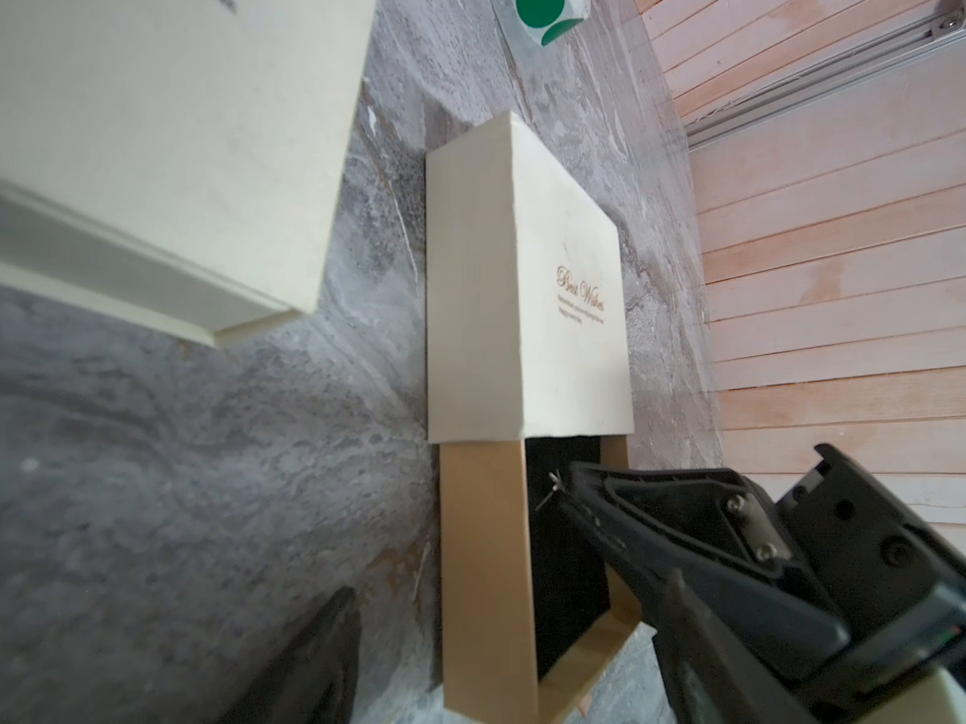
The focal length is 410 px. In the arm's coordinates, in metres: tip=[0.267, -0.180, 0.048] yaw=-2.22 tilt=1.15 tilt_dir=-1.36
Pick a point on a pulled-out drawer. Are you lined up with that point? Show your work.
Pulled-out drawer: pixel (487, 562)
Going straight down, the gripper lands at: (408, 582)
Error right in the image ≈ 0.007 m
Error up in the image ≈ 0.005 m
Image right, in the arm's axes = (cos(yaw), sin(yaw)) = (cos(-2.22), sin(-2.22)) = (-0.605, -0.797)
Image up, in the arm's axes = (-sin(yaw), cos(yaw)) = (0.797, -0.605)
Move = error right × image right + error up × image up = 0.007 × (-0.605, -0.797) + 0.005 × (0.797, -0.605) = (0.000, -0.009) m
New position = tip + move = (0.267, -0.180) + (0.000, -0.009) = (0.267, -0.189) m
Length of the move = √(0.000² + (-0.009)²) = 0.009 m
Lined up (within 0.02 m)? 0.009 < 0.02, so yes
